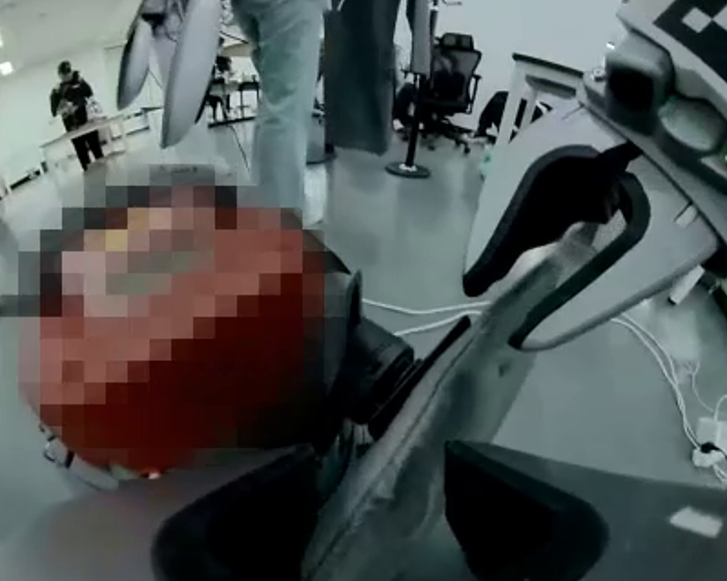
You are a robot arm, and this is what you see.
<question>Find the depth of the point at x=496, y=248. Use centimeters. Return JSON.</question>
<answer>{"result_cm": 12.4}</answer>
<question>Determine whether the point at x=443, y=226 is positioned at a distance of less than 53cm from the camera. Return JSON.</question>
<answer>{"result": false}</answer>
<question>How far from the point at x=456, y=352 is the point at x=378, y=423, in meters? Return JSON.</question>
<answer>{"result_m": 0.059}</answer>
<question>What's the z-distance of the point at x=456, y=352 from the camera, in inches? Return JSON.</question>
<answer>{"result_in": 4.7}</answer>
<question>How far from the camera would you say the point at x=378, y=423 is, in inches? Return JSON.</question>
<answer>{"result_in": 5.4}</answer>
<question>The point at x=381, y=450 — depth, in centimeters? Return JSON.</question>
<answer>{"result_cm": 9.9}</answer>
